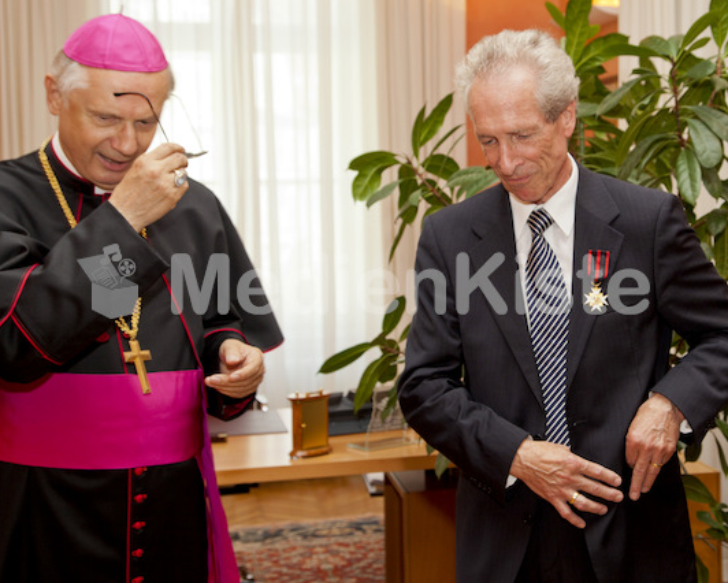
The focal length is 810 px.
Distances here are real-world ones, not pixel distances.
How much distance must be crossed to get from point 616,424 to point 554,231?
0.37m

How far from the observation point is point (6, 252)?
132cm

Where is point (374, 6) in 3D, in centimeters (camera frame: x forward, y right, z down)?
(534, 7, -188)

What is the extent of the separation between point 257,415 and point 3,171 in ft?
6.39

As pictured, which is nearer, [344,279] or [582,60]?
[582,60]

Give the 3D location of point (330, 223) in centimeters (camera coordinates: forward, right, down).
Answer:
(536, -22, -45)

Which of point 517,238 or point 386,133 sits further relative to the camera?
point 386,133

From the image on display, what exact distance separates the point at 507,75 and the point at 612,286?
421 mm

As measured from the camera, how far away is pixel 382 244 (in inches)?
214

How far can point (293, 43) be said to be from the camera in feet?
17.4

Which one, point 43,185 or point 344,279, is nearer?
point 43,185

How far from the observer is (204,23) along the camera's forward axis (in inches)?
204

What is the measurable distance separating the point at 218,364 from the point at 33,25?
4.11 m

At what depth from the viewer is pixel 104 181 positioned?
1.51m

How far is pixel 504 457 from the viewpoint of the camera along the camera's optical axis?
137 centimetres

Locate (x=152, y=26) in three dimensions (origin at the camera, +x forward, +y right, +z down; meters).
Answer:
(5.10, -1.33, -1.67)

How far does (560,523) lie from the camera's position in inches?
57.7

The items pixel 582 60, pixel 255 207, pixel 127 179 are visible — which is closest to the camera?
pixel 127 179

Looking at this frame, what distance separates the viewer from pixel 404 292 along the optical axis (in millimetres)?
5633

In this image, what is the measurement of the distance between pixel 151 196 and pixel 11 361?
0.34m

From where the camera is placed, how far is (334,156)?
5.42 m

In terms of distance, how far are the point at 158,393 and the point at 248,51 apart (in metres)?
4.11

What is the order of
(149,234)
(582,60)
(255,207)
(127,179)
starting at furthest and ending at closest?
(255,207), (582,60), (149,234), (127,179)
